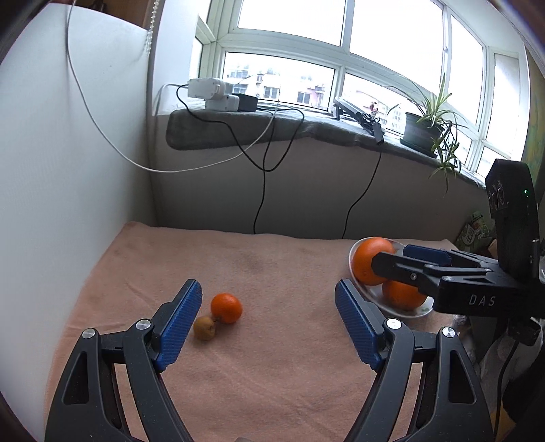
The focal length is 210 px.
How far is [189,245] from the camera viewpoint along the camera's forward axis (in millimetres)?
326

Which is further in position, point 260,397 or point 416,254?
point 416,254

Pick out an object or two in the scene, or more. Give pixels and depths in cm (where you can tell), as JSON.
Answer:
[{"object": "window sill", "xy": [286, 125]}, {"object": "potted plant", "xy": [426, 126]}, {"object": "little brown fruit", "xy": [204, 327], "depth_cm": 19.8}, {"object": "small tangerine", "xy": [226, 308], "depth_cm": 21.7}, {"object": "white wall panel", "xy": [68, 204]}, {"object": "pink cloth", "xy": [273, 272], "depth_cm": 30.4}]

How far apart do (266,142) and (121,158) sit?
0.291 m

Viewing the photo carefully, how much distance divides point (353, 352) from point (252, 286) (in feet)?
0.529

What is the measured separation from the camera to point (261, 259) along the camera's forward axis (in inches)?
12.64

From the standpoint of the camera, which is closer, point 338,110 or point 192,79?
point 192,79

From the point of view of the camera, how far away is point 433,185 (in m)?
0.509

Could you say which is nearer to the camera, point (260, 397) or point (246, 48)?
point (260, 397)

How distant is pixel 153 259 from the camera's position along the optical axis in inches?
11.25

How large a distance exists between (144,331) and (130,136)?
387 mm

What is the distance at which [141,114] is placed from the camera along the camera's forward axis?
1.080 ft

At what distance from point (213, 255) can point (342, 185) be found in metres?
0.348

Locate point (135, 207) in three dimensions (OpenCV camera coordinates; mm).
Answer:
(-280, -39, 375)

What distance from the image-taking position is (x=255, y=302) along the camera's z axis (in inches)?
10.18

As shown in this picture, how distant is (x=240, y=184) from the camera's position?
1.515ft

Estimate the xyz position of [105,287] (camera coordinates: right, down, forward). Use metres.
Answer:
(-0.230, 0.087, 0.219)

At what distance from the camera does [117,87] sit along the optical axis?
215 millimetres
